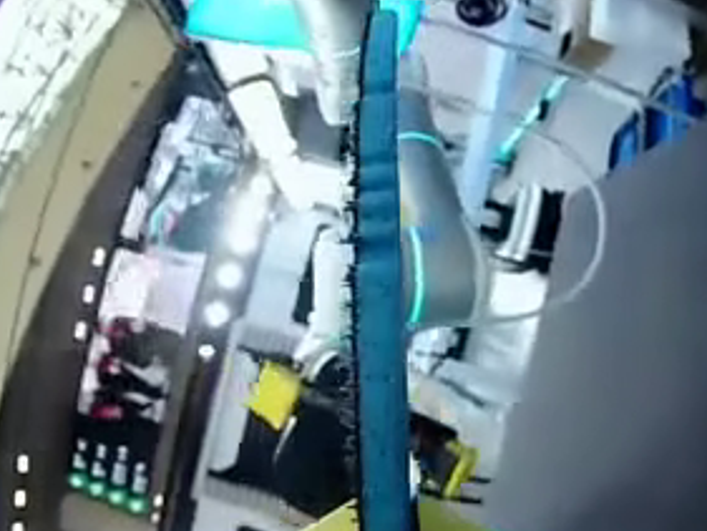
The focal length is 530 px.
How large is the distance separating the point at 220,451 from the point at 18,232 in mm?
3490

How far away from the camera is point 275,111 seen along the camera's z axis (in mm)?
5853

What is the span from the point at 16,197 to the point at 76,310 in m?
1.676

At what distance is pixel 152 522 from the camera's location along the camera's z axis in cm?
588.8

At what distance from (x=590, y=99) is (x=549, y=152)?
0.717 metres

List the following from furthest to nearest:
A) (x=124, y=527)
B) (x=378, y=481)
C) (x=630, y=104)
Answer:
(x=124, y=527) → (x=630, y=104) → (x=378, y=481)

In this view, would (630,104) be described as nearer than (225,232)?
Yes

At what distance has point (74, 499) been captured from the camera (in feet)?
19.041

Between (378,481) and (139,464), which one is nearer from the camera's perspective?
(378,481)

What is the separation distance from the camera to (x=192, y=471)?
19.851 ft

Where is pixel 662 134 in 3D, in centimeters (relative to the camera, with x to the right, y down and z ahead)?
(122.2, -54.3, 182.6)

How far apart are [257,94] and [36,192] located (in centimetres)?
265.9

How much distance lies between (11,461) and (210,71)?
524.2 centimetres

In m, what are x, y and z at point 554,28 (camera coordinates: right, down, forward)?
(0.851, -1.041, 2.032)

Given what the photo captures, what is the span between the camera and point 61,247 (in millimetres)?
5441

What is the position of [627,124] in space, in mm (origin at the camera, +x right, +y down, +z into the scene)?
(1276, -683, 2211)

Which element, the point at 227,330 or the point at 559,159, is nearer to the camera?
the point at 559,159

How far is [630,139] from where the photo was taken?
7.052 feet

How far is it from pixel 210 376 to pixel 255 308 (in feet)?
3.269

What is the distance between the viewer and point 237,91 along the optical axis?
18.456 feet

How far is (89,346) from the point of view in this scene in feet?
19.874

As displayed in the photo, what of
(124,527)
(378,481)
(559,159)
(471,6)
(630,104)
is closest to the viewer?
(378,481)

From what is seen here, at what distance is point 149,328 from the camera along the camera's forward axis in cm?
613.3
